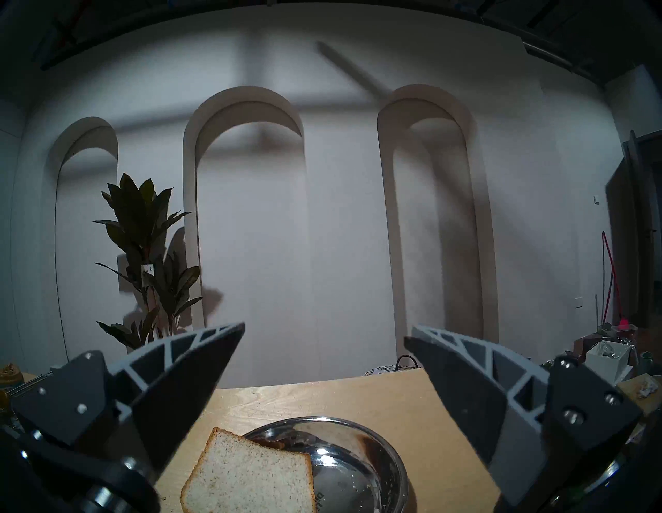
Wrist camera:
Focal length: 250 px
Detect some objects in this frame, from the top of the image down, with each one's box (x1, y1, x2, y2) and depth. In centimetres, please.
- green potted plant: [93, 173, 202, 349], 125.2 cm
- shiny metal bowl: [244, 417, 408, 513], 24.9 cm
- white bread slice: [180, 427, 315, 513], 20.9 cm

